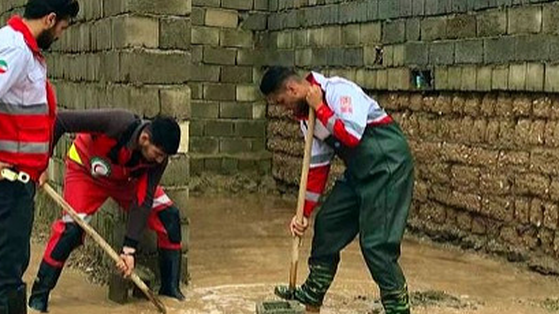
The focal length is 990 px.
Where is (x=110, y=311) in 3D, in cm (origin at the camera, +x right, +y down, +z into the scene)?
(-106, 97, 611)

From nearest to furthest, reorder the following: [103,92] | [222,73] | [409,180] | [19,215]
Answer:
1. [19,215]
2. [409,180]
3. [103,92]
4. [222,73]

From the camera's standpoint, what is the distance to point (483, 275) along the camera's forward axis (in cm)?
803

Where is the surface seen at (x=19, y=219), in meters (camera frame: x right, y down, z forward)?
(-1.22, 0.29, 4.62)

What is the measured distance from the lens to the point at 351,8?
36.0 feet

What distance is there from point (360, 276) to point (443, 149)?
225cm

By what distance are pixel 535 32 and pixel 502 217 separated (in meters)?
1.64

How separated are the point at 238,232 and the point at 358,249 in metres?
1.39

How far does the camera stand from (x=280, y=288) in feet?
21.4

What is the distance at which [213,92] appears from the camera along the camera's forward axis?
41.2 ft

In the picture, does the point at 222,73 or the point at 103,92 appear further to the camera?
the point at 222,73

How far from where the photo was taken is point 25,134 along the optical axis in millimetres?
4665

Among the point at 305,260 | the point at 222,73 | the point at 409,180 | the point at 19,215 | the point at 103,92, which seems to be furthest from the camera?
the point at 222,73

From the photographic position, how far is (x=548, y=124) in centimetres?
818

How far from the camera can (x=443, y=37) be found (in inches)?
374

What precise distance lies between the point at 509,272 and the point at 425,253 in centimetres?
103

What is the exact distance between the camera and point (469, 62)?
29.8ft

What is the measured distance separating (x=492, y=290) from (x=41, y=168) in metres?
4.00

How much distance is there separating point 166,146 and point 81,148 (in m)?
0.79

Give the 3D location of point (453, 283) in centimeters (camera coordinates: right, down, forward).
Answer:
(135, 98, 766)

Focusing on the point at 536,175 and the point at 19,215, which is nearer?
the point at 19,215

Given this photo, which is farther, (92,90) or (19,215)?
(92,90)

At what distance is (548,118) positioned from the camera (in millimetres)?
8182
